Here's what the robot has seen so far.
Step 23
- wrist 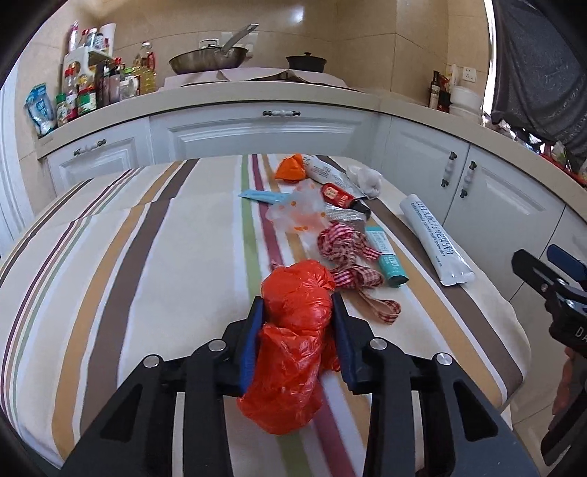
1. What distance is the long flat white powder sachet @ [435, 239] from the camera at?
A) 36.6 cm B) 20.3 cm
B) 20.3 cm
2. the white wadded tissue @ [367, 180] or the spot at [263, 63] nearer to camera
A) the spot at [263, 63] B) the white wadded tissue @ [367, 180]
B) the white wadded tissue @ [367, 180]
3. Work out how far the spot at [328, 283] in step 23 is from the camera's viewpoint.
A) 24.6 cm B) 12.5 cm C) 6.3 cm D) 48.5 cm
B) 12.5 cm
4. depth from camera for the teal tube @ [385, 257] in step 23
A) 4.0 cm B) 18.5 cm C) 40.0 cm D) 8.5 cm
B) 18.5 cm
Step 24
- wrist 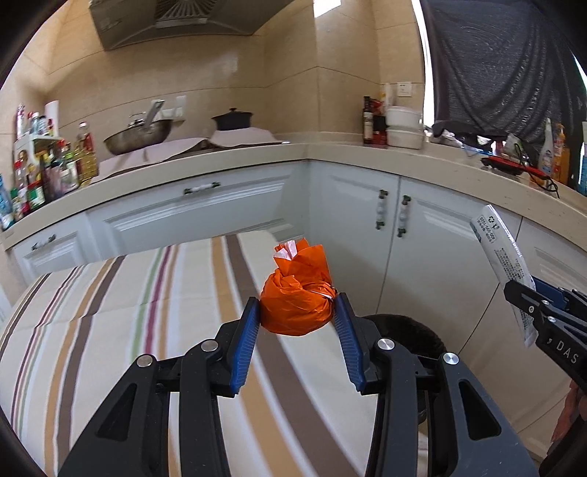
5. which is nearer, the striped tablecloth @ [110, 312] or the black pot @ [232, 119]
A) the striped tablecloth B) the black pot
A) the striped tablecloth
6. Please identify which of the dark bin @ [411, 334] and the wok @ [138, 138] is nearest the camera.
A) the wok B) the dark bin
B) the dark bin
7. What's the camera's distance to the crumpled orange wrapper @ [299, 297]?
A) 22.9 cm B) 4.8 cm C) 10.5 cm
C) 10.5 cm
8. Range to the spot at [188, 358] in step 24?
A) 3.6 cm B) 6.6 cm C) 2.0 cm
B) 6.6 cm
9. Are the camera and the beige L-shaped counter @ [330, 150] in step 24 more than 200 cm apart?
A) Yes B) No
B) No
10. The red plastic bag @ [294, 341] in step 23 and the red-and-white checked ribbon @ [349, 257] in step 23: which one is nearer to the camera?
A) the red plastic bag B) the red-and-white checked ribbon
A) the red plastic bag
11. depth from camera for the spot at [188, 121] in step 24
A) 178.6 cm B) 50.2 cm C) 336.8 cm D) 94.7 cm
D) 94.7 cm
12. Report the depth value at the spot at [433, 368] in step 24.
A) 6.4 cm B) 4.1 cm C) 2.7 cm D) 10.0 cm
A) 6.4 cm
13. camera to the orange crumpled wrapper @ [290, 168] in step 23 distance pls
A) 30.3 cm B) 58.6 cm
A) 30.3 cm
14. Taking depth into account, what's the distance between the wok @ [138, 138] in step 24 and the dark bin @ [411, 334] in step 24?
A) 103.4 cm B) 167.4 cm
A) 103.4 cm
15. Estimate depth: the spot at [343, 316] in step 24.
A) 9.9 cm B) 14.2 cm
A) 9.9 cm
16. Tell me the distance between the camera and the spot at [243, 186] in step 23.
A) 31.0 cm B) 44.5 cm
A) 31.0 cm
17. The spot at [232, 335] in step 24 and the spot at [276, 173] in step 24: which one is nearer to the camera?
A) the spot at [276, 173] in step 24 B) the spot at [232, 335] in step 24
B) the spot at [232, 335] in step 24
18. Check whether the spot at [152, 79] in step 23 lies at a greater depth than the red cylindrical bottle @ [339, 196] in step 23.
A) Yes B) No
A) Yes
